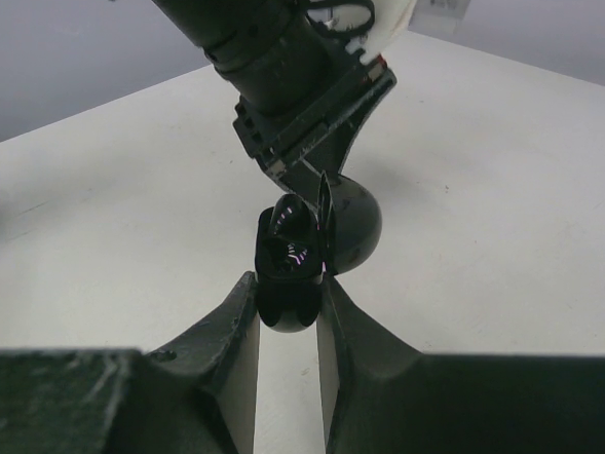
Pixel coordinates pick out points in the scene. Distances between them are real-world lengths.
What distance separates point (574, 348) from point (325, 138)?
216 mm

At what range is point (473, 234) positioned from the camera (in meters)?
0.345

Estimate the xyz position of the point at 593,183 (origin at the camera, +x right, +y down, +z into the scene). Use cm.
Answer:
(27.2, -4.1, 37.6)

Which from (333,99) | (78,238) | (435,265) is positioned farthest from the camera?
(78,238)

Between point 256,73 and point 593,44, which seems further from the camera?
point 593,44

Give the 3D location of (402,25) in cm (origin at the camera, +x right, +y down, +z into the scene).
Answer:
(5.7, -11.6, 23.1)

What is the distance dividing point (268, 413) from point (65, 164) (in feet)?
1.376

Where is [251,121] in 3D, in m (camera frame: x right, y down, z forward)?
(-0.034, -0.070, 0.265)

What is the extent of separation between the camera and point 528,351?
0.265m

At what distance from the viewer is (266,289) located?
0.115 metres

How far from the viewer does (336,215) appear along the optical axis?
4.31 inches

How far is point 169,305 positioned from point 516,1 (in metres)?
0.602

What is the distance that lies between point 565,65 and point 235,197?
484 millimetres

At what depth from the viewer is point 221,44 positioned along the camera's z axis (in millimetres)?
205

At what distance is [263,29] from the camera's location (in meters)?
0.203

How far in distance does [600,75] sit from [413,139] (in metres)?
0.280

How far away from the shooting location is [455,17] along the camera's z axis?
0.241 metres

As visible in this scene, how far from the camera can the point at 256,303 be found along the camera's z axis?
0.121 meters

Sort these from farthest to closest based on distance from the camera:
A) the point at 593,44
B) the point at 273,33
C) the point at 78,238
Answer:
the point at 593,44 → the point at 78,238 → the point at 273,33

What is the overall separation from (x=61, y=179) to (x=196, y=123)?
181 millimetres

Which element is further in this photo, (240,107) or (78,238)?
(78,238)

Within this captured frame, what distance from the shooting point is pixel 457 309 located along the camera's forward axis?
294 mm
